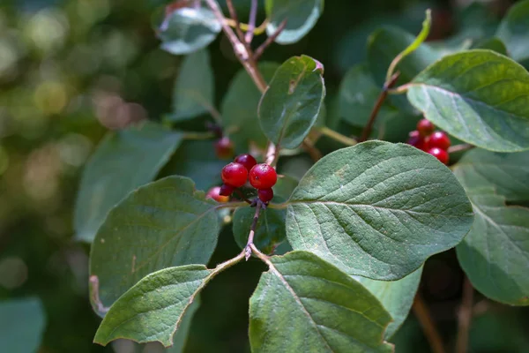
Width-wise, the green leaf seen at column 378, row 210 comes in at four centimetres.
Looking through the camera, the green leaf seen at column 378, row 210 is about twenty-one centimetres away.
